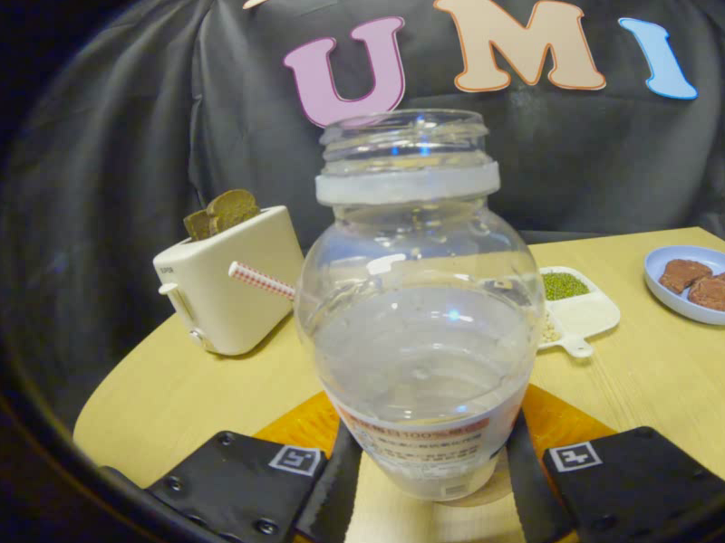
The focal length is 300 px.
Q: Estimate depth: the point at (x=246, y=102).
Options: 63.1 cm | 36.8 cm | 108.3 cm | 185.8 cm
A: 63.1 cm
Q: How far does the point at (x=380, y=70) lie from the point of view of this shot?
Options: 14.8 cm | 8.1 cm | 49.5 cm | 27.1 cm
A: 49.5 cm
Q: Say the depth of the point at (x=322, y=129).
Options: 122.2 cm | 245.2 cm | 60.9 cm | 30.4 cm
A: 60.9 cm
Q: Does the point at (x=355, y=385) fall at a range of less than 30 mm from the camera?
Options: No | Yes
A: No
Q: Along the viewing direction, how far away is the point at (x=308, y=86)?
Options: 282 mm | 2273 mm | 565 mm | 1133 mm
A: 565 mm
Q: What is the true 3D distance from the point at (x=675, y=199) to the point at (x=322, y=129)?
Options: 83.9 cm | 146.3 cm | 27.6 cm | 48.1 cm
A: 83.9 cm
